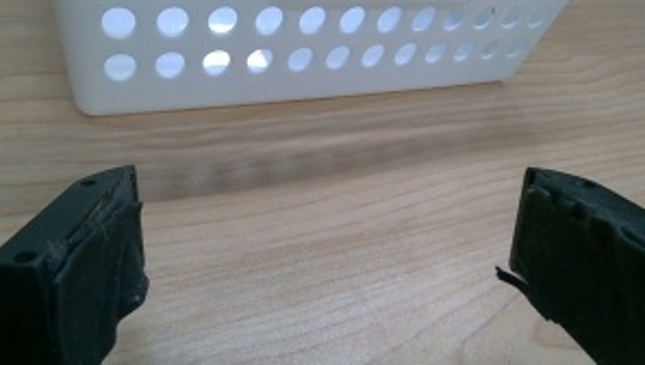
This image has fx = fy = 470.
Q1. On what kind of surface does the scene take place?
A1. A light wood-grain surface.

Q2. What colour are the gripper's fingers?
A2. Black.

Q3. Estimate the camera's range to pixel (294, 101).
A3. 7.5 inches

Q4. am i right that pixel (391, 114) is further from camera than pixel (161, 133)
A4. yes

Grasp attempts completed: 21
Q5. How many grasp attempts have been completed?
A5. A total of 21 grasp attempts have been completed.

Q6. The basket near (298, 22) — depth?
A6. 6.1 inches

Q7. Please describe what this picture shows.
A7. The picture shows two dark gripper fingers, one on each side, above a light wood-grain surface, with part of a white container with rows of round holes at the top.

